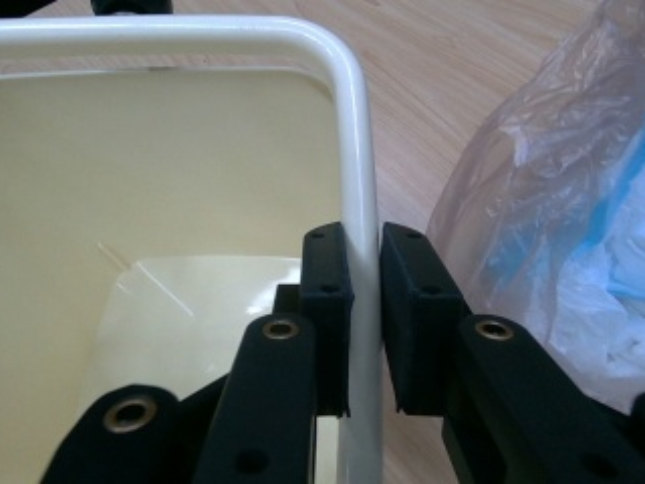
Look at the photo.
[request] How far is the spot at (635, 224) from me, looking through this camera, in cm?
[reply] Estimated at 18.2 cm.
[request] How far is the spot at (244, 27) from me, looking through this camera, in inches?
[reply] The camera is 4.8 in from the spot at (244, 27).
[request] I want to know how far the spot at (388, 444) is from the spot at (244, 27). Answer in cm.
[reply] 20.2 cm or so.
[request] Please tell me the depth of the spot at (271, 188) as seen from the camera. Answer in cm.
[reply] Approximately 21.6 cm.
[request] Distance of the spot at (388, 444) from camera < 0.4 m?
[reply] yes
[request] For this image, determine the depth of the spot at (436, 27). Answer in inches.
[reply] About 14.7 in.
